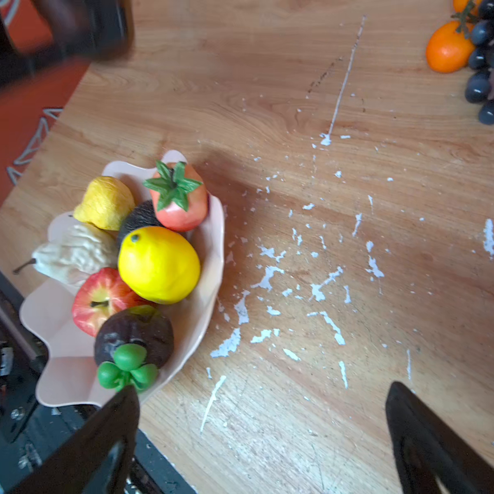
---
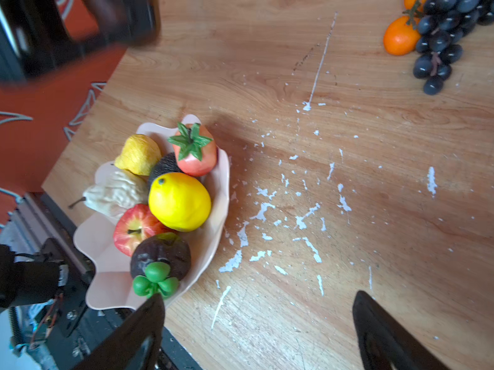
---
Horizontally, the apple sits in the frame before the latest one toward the left.
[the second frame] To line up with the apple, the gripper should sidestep left.
